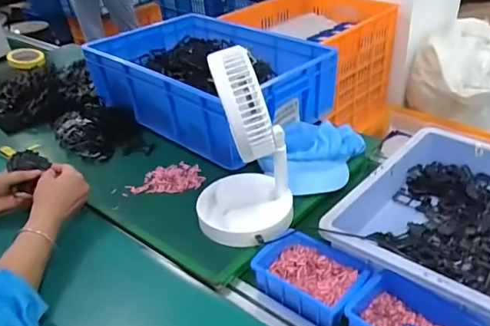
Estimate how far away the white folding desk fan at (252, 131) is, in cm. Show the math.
Opposite edges: (230, 46), (247, 248)
Physical size: about 31.3 cm
Size in the image = sqrt((247 - 230)^2 + (248 - 46)^2) = 203 px
Focal length: about 450 px
Depth = focal length * physical size / size in the image = 450 * 31.3 / 203 = 69.4 cm
